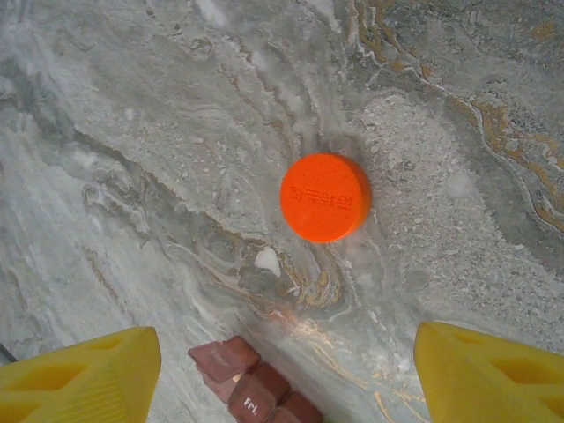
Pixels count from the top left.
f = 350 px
[request] Given the containers at x=251, y=388 and the orange cap at x=325, y=196, return the one closer to the camera.
(A) the containers
(B) the orange cap
[reply] (B) the orange cap
[request] Given the surface at x=39, y=347 and the surface at x=341, y=118, return the one closer to the camera.
(A) the surface at x=341, y=118
(B) the surface at x=39, y=347
[reply] (A) the surface at x=341, y=118
[request] Given the surface at x=196, y=197 and the surface at x=399, y=220, return the one closer to the camera.
(A) the surface at x=196, y=197
(B) the surface at x=399, y=220
[reply] (B) the surface at x=399, y=220
[request] Given the surface at x=203, y=160 and the surface at x=375, y=345, return the one closer to the camera.
(A) the surface at x=375, y=345
(B) the surface at x=203, y=160
[reply] (A) the surface at x=375, y=345
